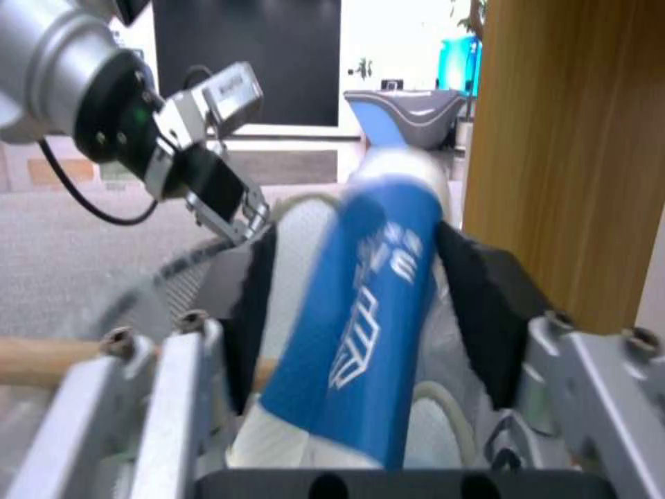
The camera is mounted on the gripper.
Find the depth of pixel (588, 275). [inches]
About 23.2 inches
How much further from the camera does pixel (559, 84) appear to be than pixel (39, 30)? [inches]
About 10.2 inches
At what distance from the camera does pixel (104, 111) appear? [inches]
About 9.1 inches
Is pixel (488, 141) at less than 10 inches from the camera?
No
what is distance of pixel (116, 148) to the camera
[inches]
About 9.4 inches
